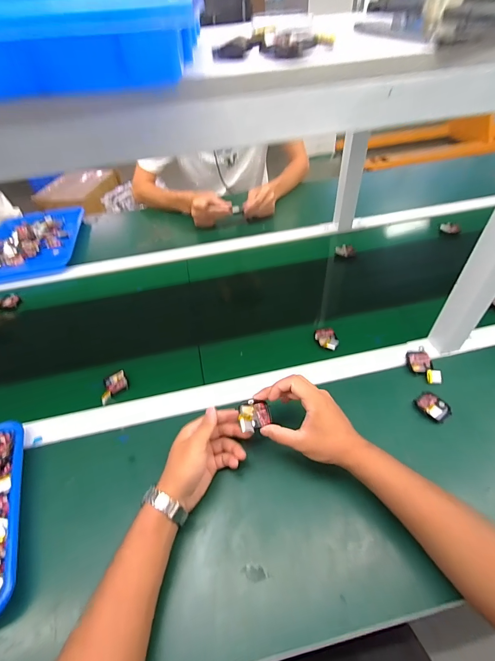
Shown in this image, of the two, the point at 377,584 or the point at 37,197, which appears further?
the point at 37,197

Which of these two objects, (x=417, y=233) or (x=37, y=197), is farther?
(x=37, y=197)

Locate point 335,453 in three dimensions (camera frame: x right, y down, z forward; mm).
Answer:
(105, 146, 379)

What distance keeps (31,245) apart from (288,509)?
0.878 meters

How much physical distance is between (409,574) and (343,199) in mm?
730

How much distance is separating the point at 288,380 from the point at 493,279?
32.1 cm

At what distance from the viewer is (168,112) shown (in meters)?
0.900

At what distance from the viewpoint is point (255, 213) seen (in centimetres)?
87.3

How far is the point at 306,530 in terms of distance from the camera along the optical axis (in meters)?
0.396

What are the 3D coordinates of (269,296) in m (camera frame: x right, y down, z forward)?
(0.081, -0.126, 1.203)

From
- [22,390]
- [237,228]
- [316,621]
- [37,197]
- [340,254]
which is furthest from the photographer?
[37,197]

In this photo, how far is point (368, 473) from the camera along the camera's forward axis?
14.45 inches

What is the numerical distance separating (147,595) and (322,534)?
205mm

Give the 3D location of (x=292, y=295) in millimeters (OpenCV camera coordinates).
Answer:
(166, -128, 1171)

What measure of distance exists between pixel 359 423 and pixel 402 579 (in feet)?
0.639

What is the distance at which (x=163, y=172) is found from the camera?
103.9 centimetres

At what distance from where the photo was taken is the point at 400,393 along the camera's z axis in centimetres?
50.3

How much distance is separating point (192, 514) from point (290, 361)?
52.1 cm

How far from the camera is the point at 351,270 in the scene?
0.934m

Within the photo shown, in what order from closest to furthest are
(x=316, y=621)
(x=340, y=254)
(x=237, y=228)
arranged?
(x=316, y=621)
(x=340, y=254)
(x=237, y=228)

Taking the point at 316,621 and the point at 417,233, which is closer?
the point at 316,621

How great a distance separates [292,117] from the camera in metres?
0.931

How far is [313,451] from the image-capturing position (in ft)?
1.269
